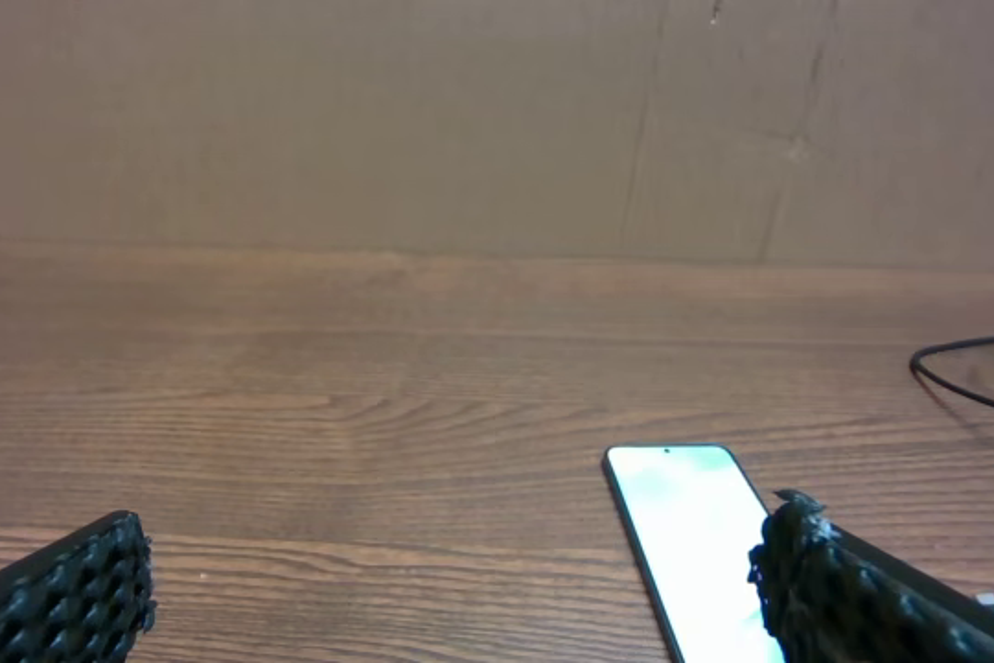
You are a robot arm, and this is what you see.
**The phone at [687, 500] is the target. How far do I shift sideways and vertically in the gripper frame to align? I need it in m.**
right: 0.134, down: 0.148

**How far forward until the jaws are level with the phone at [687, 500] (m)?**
0.177

